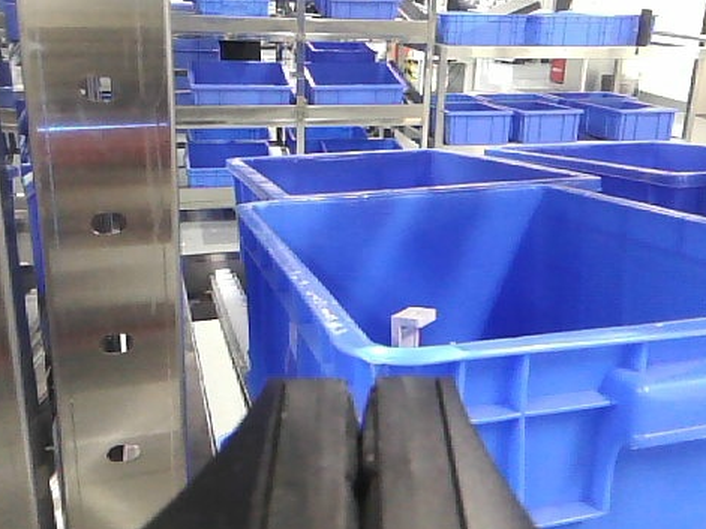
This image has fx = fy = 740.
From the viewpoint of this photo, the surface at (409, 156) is 110.8 centimeters away.
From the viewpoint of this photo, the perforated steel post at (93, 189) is 26.1 centimeters away.
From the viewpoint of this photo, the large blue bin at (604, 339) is 29.7 centimeters away.
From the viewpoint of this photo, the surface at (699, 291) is 53.3 centimeters away.
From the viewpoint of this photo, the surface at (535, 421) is 30.1 centimeters away.
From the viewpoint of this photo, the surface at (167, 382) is 28.9 centimeters away.
